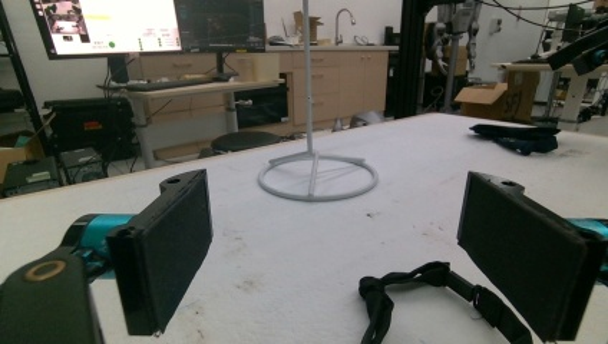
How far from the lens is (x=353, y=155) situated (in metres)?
0.44

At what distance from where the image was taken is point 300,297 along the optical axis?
0.19 metres

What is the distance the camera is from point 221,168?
402mm

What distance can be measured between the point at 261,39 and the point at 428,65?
226.3cm

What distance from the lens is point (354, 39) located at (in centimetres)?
341.6

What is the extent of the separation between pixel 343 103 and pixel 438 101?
1122 mm

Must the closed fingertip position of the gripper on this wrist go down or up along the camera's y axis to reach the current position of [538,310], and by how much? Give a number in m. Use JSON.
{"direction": "down", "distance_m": 0.023}

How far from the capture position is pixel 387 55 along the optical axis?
133.94 inches

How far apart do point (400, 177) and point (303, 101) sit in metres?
2.75

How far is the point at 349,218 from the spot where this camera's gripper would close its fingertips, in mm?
166

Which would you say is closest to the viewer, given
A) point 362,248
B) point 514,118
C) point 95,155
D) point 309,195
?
point 362,248

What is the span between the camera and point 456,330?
0.16 metres

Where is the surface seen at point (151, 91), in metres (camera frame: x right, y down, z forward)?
(-0.668, -0.354, 1.353)

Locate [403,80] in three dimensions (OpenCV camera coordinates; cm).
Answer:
(52.9, -48.6, 165.5)

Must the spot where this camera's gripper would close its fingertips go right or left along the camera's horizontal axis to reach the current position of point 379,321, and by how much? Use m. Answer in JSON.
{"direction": "right", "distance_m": 0.027}

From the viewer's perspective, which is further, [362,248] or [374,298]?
[362,248]

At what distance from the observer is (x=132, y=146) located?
8.248 ft

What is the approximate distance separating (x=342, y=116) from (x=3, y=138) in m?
2.70

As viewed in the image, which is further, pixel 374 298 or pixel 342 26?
pixel 342 26

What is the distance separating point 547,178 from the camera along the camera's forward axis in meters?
0.35

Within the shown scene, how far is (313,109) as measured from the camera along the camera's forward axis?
3.10m

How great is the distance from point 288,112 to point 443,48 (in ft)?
6.08

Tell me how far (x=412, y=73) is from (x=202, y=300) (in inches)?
65.79

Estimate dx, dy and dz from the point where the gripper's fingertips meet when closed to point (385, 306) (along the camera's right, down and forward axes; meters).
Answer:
(0.032, 0.062, 0.048)

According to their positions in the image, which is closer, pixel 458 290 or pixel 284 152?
pixel 458 290

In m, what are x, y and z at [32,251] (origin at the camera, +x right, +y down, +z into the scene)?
(-0.209, 0.061, 0.238)

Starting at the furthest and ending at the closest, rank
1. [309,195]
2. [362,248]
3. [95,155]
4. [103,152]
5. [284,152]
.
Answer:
1. [103,152]
2. [95,155]
3. [284,152]
4. [309,195]
5. [362,248]
